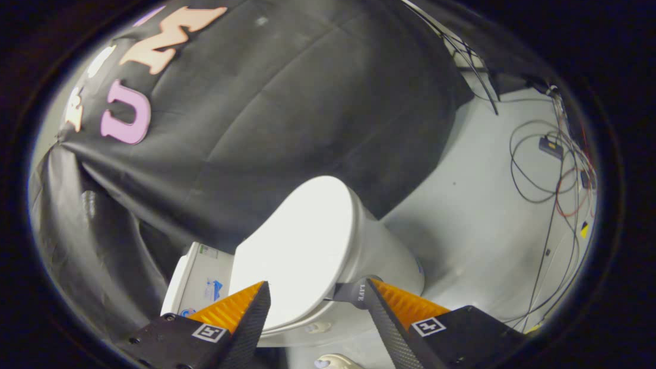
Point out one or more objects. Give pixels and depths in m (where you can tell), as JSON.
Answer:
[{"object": "pale shoe", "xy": [341, 366]}, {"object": "toilet lid", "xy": [296, 249]}, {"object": "grey floor", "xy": [480, 219]}, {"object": "toilet bowl", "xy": [382, 249]}, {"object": "white tank", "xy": [195, 278], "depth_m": 0.301}]

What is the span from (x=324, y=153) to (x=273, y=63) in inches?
12.58

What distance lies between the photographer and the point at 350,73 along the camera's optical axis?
0.41 metres

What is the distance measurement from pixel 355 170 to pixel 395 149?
13.0cm

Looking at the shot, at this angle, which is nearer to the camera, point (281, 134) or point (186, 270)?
point (186, 270)

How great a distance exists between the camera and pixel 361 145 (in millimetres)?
498

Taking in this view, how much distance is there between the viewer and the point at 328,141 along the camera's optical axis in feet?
1.61

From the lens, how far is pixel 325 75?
40.9 cm

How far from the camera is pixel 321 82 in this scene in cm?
42.0

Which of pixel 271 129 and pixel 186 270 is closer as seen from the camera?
pixel 186 270

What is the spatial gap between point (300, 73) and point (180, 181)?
0.54m

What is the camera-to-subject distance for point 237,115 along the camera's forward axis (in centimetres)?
43.6

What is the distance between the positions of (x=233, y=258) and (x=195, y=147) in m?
0.39

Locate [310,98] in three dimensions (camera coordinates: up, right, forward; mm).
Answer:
(251, -41, 441)

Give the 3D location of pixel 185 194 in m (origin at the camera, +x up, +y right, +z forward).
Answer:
(-0.026, -0.495, 0.530)

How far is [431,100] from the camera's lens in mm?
451

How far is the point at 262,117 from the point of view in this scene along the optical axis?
453mm
